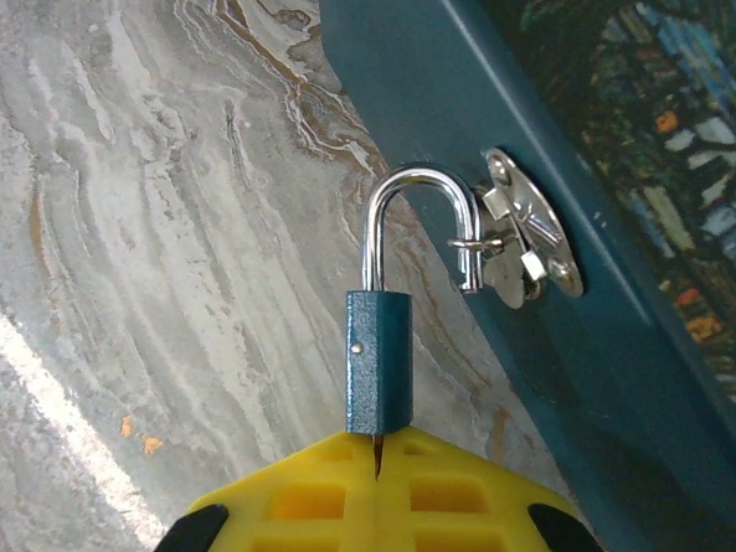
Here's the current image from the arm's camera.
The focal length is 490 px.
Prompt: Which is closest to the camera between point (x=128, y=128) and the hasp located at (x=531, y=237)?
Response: the hasp located at (x=531, y=237)

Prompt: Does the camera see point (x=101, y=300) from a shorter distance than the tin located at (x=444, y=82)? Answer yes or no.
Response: no

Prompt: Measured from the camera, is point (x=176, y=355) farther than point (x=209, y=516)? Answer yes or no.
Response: yes

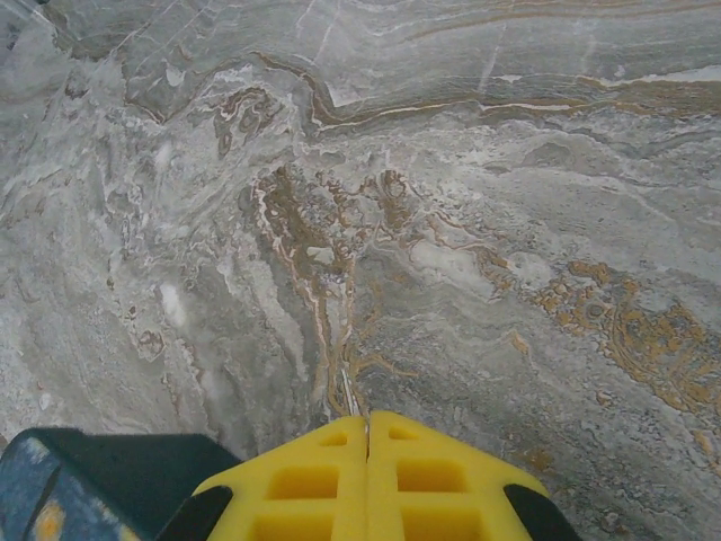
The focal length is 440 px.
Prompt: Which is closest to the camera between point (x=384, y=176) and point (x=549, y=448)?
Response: point (x=549, y=448)

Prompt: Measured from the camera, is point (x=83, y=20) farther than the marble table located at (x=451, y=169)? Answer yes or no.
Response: yes

